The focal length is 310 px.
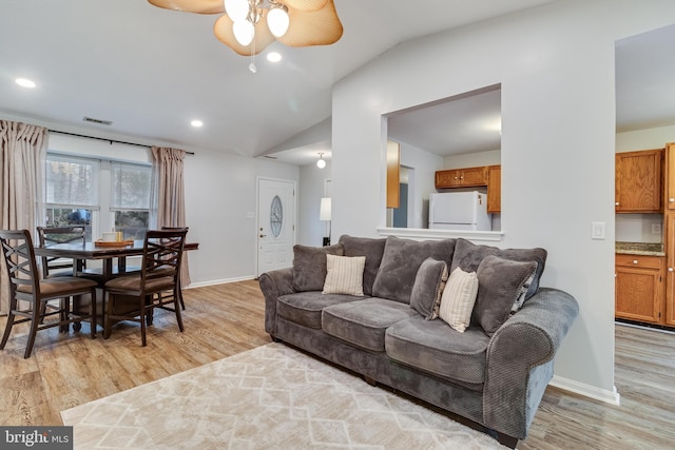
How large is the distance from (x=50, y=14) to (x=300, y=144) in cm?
305

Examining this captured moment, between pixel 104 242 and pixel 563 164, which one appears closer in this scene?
pixel 563 164

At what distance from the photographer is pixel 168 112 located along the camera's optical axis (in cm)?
389

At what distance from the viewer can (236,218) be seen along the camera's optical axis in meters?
5.60

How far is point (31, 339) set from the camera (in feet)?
8.20

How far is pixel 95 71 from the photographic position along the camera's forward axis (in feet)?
9.84

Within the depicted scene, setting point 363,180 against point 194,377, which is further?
point 363,180

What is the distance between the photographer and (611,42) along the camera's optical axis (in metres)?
2.02

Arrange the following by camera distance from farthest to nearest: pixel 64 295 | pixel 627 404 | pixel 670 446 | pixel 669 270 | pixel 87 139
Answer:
1. pixel 87 139
2. pixel 669 270
3. pixel 64 295
4. pixel 627 404
5. pixel 670 446

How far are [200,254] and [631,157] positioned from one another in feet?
19.5

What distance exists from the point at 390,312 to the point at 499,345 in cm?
82

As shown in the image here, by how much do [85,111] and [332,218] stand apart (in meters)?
3.12

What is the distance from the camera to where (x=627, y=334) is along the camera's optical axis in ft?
10.4

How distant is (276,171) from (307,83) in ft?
8.87

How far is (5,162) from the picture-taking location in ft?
11.4

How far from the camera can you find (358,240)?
10.2ft

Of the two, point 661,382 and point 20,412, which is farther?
point 661,382

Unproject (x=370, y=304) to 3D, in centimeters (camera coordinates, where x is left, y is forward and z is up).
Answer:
(-26, 246, -62)

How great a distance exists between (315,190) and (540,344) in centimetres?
518

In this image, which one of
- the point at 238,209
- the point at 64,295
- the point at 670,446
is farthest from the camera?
the point at 238,209

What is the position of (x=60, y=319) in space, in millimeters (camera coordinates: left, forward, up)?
(2797, 3170, -959)

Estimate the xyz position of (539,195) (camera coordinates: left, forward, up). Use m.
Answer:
(-1.48, 2.30, 0.22)

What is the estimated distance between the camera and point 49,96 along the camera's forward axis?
3297 mm
